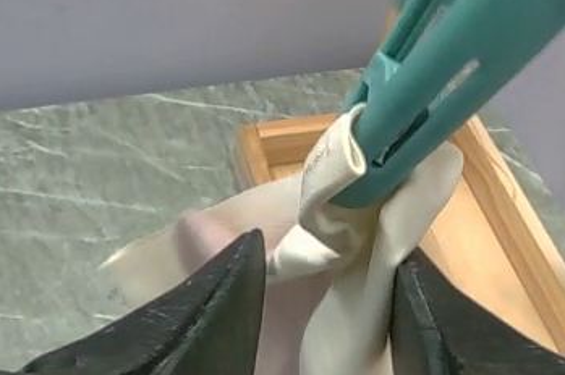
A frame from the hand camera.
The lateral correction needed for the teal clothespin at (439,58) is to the right.
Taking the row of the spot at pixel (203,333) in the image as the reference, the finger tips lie above it.
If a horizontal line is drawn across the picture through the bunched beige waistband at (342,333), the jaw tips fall above it.
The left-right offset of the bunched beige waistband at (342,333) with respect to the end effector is 0.5 cm right.
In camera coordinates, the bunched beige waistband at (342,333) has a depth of 14.0 cm.
